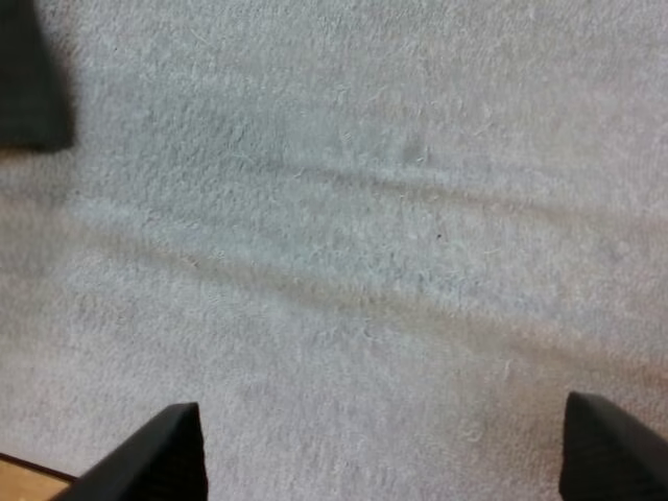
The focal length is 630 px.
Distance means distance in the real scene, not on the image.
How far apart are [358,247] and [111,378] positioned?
6.23 inches

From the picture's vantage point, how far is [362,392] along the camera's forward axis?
31.5cm

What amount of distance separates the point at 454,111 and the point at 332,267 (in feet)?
0.328

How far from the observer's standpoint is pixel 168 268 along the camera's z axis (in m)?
0.356

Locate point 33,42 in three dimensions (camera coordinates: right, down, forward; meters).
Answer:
(-0.192, -0.136, 0.400)

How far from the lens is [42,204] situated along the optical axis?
0.386 meters

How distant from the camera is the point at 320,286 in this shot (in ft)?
1.076

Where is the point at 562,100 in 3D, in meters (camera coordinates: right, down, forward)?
(0.105, -0.076, 0.305)

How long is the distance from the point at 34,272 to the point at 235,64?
0.172m

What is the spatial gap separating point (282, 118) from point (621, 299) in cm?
19.3

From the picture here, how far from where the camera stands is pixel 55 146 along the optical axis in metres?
0.387

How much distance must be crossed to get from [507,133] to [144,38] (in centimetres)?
21.9

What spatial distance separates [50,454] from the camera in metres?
0.361

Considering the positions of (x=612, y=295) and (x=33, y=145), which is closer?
(x=612, y=295)

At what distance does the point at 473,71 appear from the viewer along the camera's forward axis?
31.9 cm

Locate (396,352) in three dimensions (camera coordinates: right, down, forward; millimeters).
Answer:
(27, 45, 313)

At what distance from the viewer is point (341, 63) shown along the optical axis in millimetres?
340

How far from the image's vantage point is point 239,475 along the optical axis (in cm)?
32.8

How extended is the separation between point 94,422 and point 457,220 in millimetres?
227
